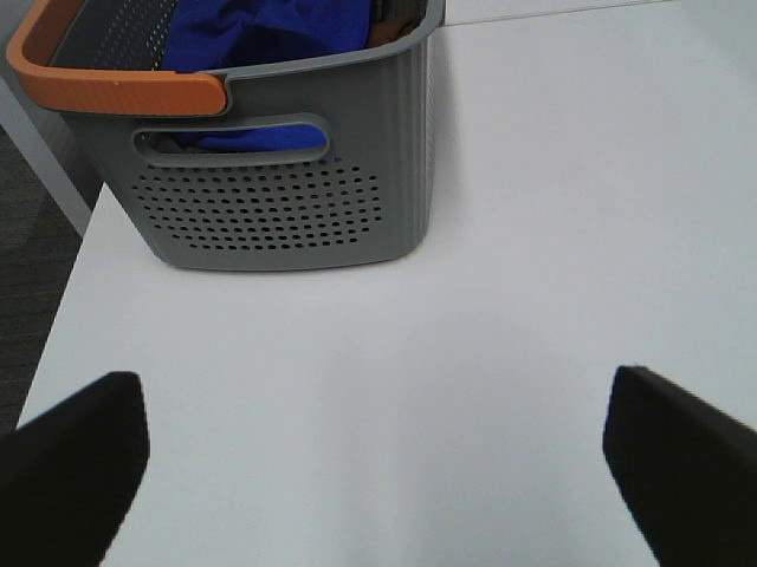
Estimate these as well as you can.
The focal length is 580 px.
Check the distance from my fingertips to the orange handle at (117, 88). [centimeters]
Answer: The separation between the fingertips and the orange handle at (117, 88) measures 27.4 cm.
